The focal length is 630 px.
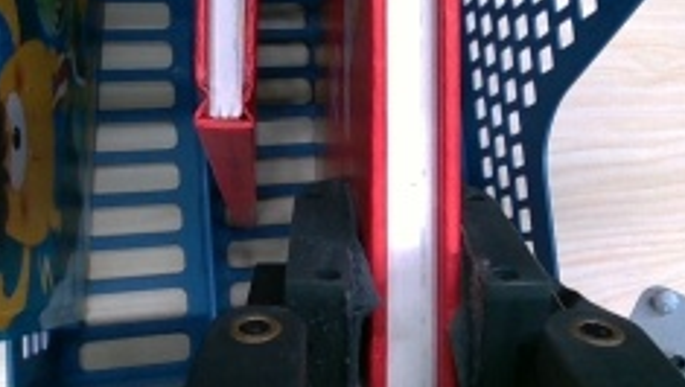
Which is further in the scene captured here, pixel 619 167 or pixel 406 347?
pixel 619 167

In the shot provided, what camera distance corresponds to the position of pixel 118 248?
1.143 feet

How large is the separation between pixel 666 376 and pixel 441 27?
0.175ft

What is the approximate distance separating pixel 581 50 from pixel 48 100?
9.01 inches

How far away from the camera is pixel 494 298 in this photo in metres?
0.080

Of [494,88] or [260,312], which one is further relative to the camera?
[494,88]

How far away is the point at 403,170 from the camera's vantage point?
8.9 cm

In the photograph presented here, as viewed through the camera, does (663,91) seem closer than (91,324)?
No

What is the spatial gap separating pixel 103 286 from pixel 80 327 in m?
0.025

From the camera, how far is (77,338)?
337 mm

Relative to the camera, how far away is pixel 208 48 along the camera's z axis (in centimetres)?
12.1

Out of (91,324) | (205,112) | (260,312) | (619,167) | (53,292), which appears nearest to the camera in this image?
(260,312)

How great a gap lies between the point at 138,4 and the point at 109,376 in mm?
212

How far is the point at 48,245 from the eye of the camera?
266 mm

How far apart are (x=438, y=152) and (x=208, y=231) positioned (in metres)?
0.267

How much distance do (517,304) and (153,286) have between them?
0.985 ft

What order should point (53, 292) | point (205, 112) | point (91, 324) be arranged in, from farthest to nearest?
point (91, 324), point (53, 292), point (205, 112)

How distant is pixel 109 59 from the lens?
0.360 metres

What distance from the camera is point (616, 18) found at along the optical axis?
25.5 centimetres

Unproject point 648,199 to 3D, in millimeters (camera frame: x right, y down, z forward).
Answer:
(206, 4, 427)

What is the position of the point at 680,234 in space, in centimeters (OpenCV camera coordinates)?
(22.9, 2.8, 42.9)

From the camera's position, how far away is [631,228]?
1.384 feet

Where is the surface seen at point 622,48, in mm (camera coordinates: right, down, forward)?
(193, -101, 438)
